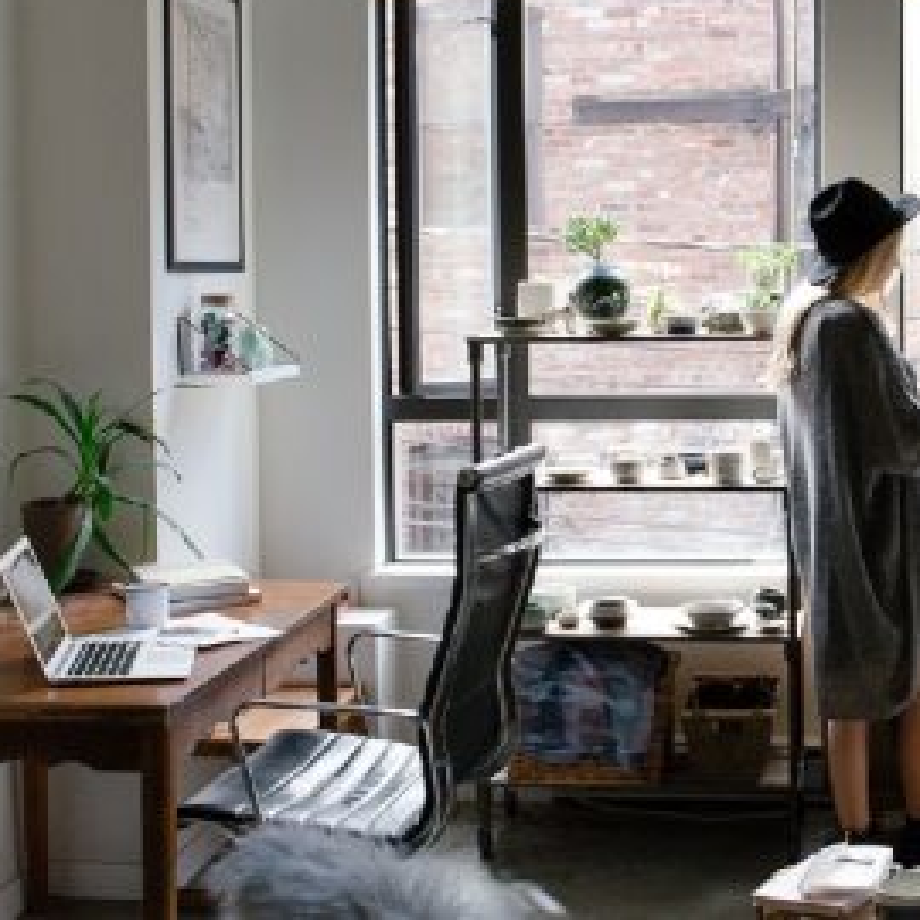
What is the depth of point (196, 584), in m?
3.660
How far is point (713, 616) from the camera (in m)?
4.166
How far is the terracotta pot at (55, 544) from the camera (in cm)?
362.7
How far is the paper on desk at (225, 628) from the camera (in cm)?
337.2
